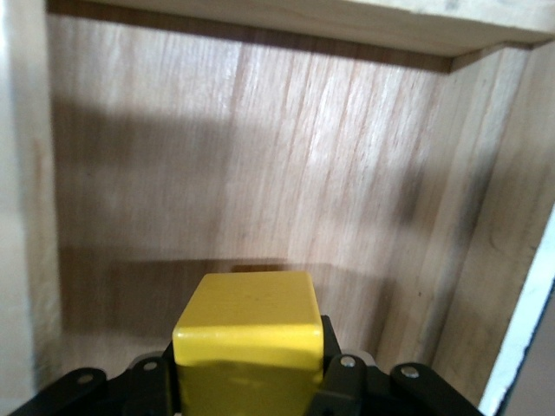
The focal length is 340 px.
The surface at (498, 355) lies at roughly 5 inches from the camera.
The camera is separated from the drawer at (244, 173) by 6 inches.
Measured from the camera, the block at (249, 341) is 4 inches away.
